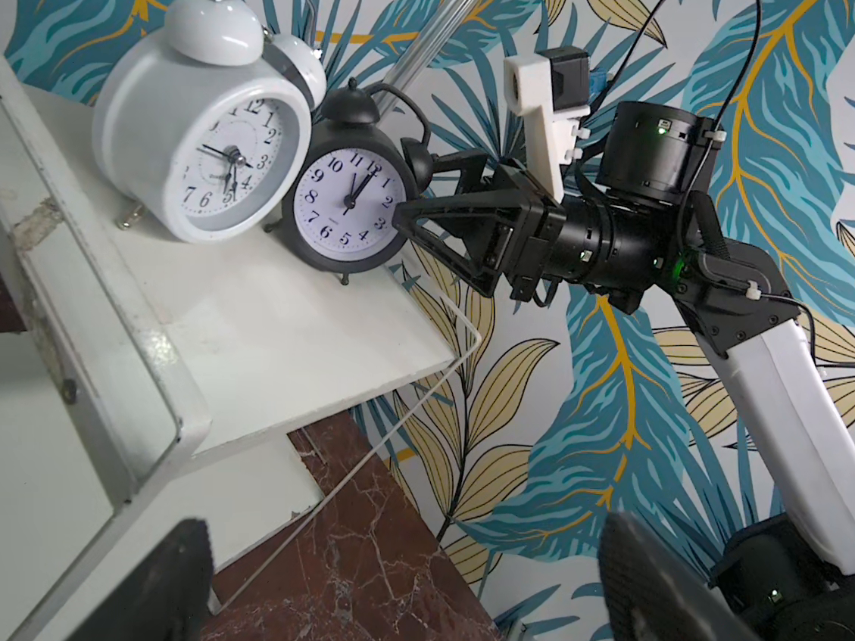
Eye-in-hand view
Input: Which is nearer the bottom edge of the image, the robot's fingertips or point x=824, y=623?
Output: point x=824, y=623
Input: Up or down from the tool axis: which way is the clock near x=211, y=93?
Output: up
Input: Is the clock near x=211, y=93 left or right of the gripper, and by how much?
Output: 7.4 centimeters left
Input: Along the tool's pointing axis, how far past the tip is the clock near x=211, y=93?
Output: 13.6 centimeters
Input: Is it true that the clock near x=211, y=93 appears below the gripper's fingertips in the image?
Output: no
